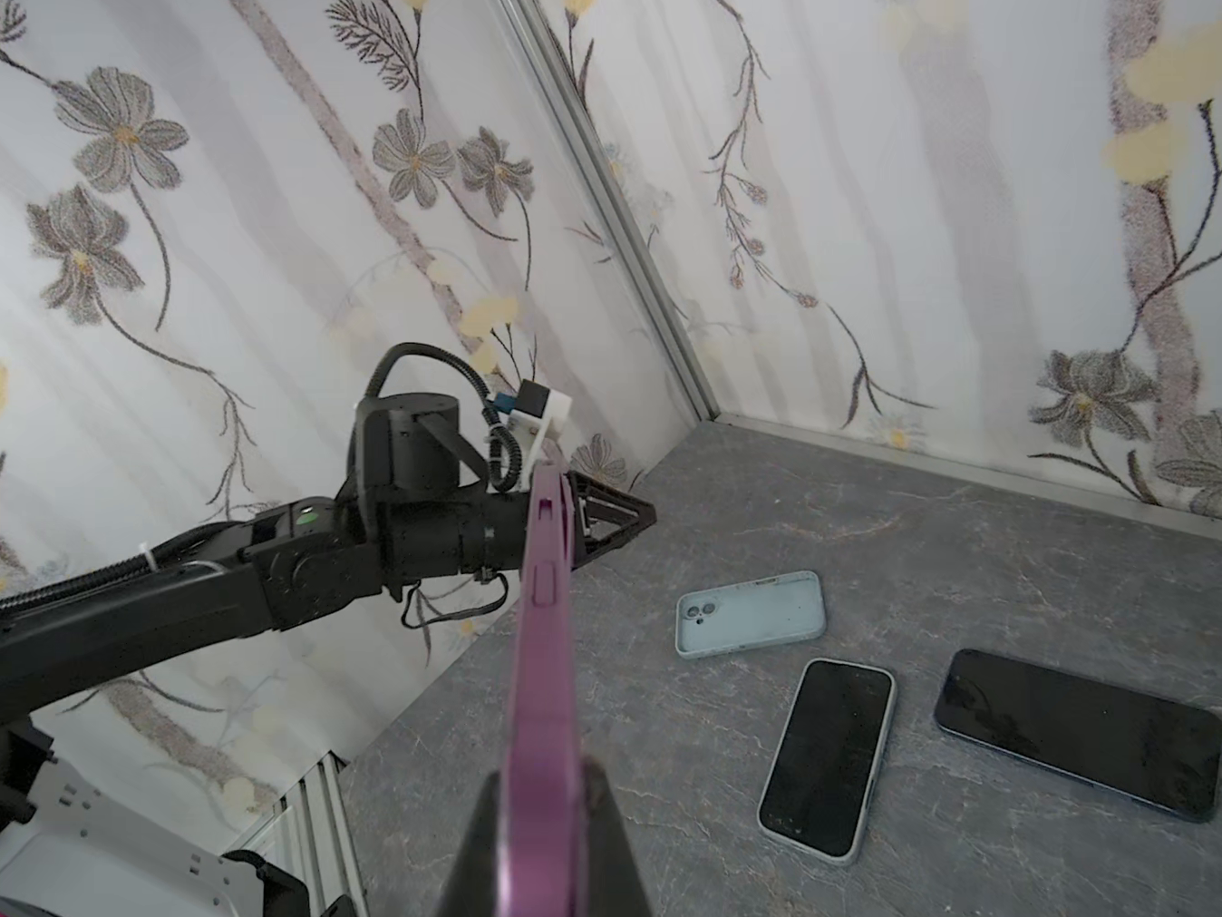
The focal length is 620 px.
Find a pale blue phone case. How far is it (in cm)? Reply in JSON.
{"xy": [770, 609], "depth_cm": 63.0}
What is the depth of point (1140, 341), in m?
0.474
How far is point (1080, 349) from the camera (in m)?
0.512
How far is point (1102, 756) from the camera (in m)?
0.401
